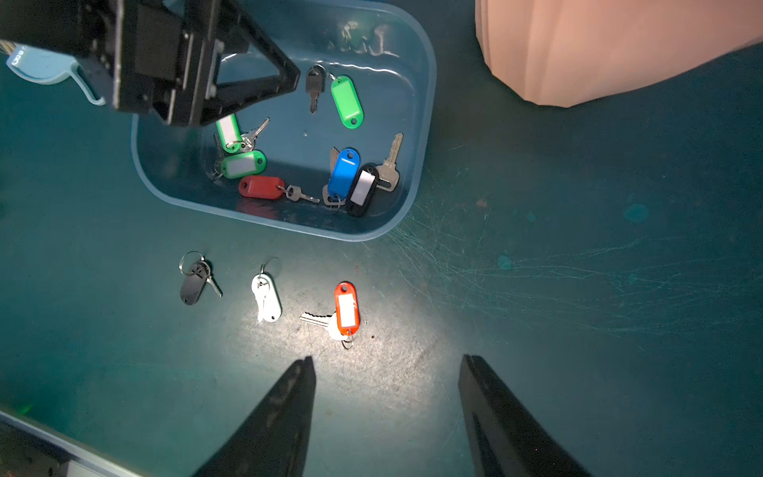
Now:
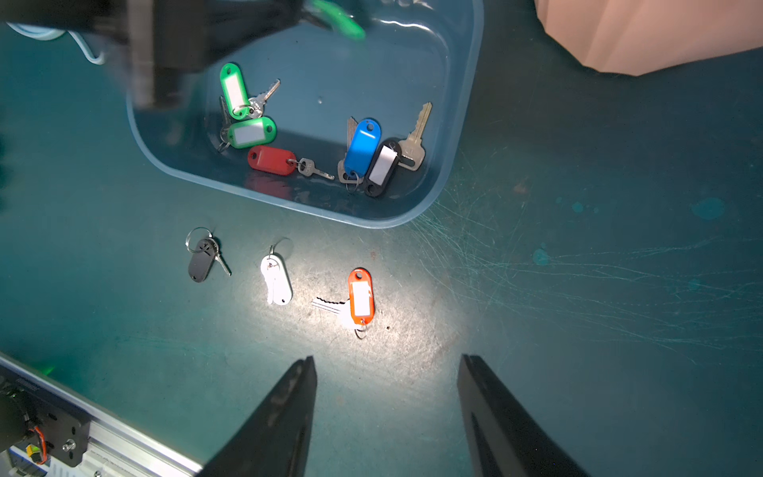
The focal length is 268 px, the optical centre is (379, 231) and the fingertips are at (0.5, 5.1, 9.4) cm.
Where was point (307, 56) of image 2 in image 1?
[293, 98]
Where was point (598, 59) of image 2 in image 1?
[533, 93]
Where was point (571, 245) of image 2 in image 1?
[529, 250]
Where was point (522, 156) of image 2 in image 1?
[481, 175]
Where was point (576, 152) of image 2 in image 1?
[525, 170]
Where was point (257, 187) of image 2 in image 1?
[248, 211]
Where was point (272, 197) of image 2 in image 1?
[263, 218]
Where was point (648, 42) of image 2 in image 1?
[564, 82]
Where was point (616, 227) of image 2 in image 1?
[564, 232]
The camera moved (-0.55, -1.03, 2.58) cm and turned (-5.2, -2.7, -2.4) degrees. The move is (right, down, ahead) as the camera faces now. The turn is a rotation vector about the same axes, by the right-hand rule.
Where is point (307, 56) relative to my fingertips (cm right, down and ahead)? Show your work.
Match in image 1: (293, 98)
Lens distortion: small
With the camera's turn undone = (293, 98) rotated by (5.2, 2.7, 2.4) degrees = (309, 65)
Disparity in y = 65 - 56 = 9 px, too small to triangulate
Depth ≈ 23.7 cm
Right of the camera ≈ -6.4 cm
Down from the camera ≈ -14.4 cm
Offset = (right, down, depth) - fingertips = (-6.4, -14.4, 23.7) - (0.5, 5.1, 9.4) = (-6.9, -19.5, 14.3) cm
If I closed now, would that point be between the fingertips? no
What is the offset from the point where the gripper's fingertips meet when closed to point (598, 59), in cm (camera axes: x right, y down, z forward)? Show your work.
Match in image 1: (533, 93)
Lens distortion: small, but non-square pixels can throw off triangulation
Depth ≈ 17.8 cm
Right of the camera ≈ 14.6 cm
Down from the camera ≈ -10.7 cm
Offset = (right, down, depth) - fingertips = (14.6, -10.7, 17.8) - (0.5, 5.1, 9.4) = (14.1, -15.8, 8.4) cm
If I closed now, would that point be between the fingertips? no
